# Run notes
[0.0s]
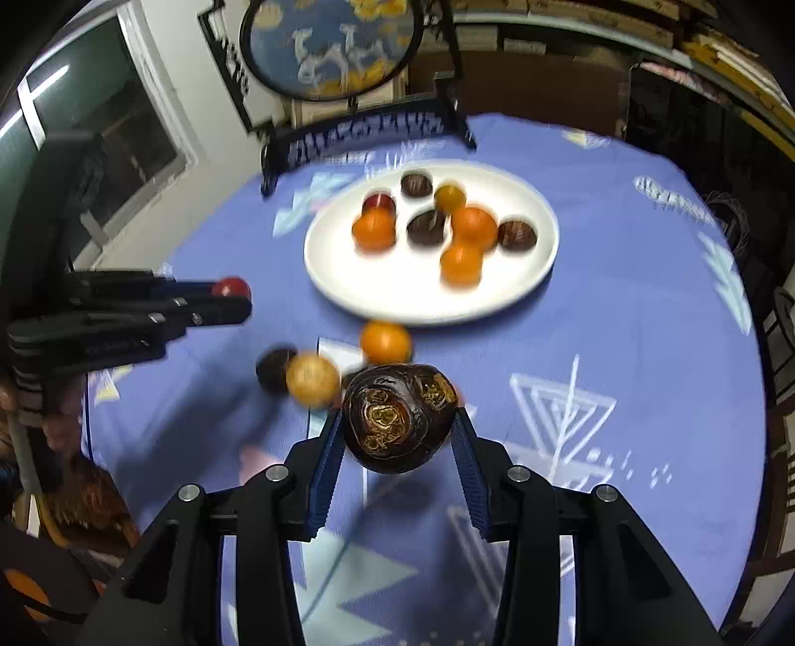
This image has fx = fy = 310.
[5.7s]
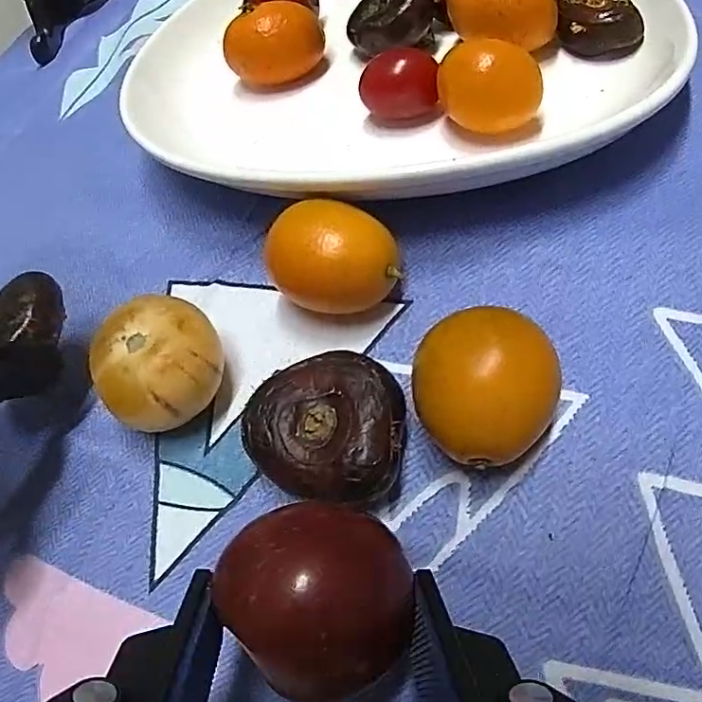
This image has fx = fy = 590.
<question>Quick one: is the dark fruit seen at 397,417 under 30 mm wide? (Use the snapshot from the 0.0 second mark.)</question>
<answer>no</answer>
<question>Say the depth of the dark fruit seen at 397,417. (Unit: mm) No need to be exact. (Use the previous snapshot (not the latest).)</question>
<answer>105</answer>
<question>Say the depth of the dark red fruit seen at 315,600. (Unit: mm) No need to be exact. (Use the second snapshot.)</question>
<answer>99</answer>
